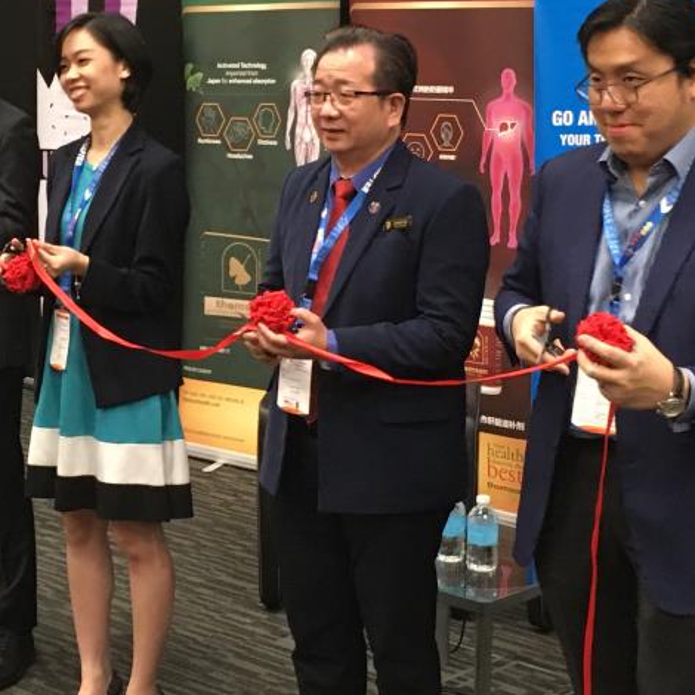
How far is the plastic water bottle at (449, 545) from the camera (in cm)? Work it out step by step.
Opposite edges: (456, 504), (453, 588)
Actual span ≈ 18.6 cm
Apparent span = √((456 − 453)² + (588 − 504)²) = 84 px
Focal length ≈ 1390 px
Depth = focal length × actual span / apparent span = 1390 × 18.6 / 84 = 307.8 cm
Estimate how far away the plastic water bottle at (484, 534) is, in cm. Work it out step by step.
Opposite edges: (483, 493), (480, 574)
Actual span ≈ 17.9 cm
Apparent span = √((483 − 480)² + (574 − 493)²) = 81 px
Depth = focal length × actual span / apparent span = 1390 × 17.9 / 81 = 307.2 cm
